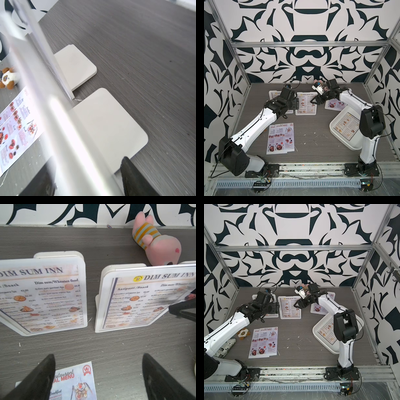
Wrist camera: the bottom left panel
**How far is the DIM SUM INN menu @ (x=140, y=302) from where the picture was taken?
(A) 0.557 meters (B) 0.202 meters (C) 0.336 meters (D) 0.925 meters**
(B)

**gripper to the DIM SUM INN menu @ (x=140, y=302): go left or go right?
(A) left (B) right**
(B)

